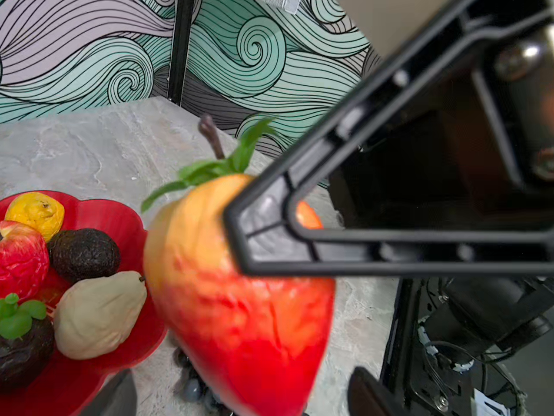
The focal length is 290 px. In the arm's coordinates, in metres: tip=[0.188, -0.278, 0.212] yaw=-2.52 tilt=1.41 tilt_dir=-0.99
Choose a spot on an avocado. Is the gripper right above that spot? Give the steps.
Avocado: at (84, 252)
Going straight down, the gripper lands at: (239, 381)
Error right in the picture ≈ -0.128 m
Error up in the picture ≈ 0.177 m
Picture right, in the arm's axes = (cos(yaw), sin(yaw)) = (cos(-2.52), sin(-2.52)) = (-0.813, -0.582)
Picture up, in the arm's axes = (-sin(yaw), cos(yaw)) = (0.582, -0.813)
Move = error right * picture right + error up * picture up = -0.128 * (-0.813, -0.582) + 0.177 * (0.582, -0.813) = (0.207, -0.069) m
New position = tip + move = (0.188, -0.278) + (0.207, -0.069) = (0.395, -0.347) m
Length of the move = sqrt(0.207^2 + (-0.069)^2) = 0.218 m
Lined up (within 0.02 m)? 0.218 >= 0.02, so no
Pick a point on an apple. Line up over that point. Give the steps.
Apple: at (2, 257)
Going straight down, the gripper lands at: (239, 381)
Error right in the picture ≈ -0.182 m
Error up in the picture ≈ 0.145 m
Picture right, in the arm's axes = (cos(yaw), sin(yaw)) = (cos(-2.52), sin(-2.52)) = (-0.813, -0.582)
Picture up, in the arm's axes = (-sin(yaw), cos(yaw)) = (0.582, -0.813)
Move = error right * picture right + error up * picture up = -0.182 * (-0.813, -0.582) + 0.145 * (0.582, -0.813) = (0.232, -0.012) m
New position = tip + move = (0.188, -0.278) + (0.232, -0.012) = (0.420, -0.290) m
Length of the move = sqrt(0.232^2 + (-0.012)^2) = 0.232 m
Lined up to begin with (within 0.02 m)? 0.232 >= 0.02, so no
